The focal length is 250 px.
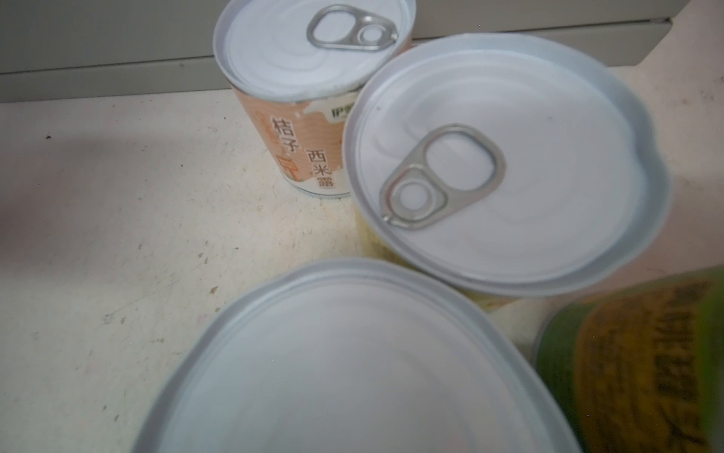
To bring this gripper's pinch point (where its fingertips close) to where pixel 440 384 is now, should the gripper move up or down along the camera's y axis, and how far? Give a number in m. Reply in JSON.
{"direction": "up", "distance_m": 0.022}

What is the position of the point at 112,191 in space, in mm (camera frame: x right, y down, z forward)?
(-146, -20, 158)

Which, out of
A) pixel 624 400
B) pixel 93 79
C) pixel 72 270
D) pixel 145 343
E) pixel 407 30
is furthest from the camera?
pixel 93 79

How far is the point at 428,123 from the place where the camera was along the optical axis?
7.3 centimetres

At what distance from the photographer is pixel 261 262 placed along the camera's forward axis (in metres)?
0.13

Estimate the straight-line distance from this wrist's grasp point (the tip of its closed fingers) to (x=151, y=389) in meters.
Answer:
0.09

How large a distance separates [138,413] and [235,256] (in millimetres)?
72

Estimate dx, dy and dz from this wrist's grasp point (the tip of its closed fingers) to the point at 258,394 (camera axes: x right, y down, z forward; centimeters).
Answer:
(-1.7, -1.8, -4.3)

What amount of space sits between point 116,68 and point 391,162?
0.22 meters

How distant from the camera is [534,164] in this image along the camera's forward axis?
0.06 metres

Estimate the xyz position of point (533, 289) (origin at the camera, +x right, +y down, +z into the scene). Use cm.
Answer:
(3.8, 1.2, 5.2)

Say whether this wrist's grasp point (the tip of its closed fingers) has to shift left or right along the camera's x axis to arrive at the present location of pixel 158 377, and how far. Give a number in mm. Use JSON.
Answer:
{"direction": "left", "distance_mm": 83}

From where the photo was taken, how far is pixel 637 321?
2.47 inches

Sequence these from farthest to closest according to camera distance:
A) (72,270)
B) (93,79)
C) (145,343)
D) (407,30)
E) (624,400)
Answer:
(93,79) → (72,270) → (145,343) → (407,30) → (624,400)

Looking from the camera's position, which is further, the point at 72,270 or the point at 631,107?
the point at 72,270

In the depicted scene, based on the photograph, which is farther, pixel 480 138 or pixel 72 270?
pixel 72 270

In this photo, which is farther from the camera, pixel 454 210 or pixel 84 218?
pixel 84 218

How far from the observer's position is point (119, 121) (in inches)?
7.15

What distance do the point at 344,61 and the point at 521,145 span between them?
2.41 inches

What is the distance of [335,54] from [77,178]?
0.625 feet

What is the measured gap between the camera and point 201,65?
168 mm

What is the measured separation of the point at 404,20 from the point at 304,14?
4.0cm

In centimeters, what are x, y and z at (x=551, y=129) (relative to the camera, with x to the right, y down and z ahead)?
(5.4, -2.4, 6.7)

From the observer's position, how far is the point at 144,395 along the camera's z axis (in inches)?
4.37

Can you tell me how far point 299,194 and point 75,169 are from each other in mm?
159

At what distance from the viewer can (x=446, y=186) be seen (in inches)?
2.51

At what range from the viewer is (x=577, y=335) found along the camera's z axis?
7.9 cm
